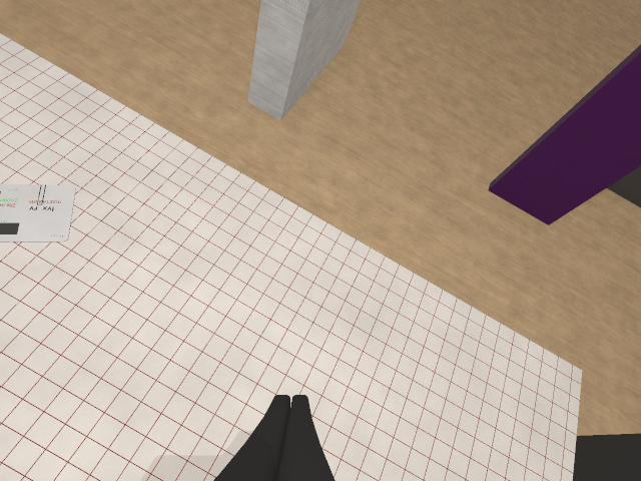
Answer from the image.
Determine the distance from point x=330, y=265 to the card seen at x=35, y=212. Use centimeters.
~25.2 centimeters
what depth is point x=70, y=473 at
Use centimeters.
~25.4 centimeters
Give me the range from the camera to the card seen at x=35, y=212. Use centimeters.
~32.3 centimeters
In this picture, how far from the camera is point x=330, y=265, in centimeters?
~37.3 centimeters
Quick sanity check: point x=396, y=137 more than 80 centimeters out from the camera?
yes
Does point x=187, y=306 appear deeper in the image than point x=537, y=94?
no
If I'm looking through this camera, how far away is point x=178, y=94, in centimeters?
~127.5 centimeters
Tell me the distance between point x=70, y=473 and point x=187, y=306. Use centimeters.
~12.9 centimeters
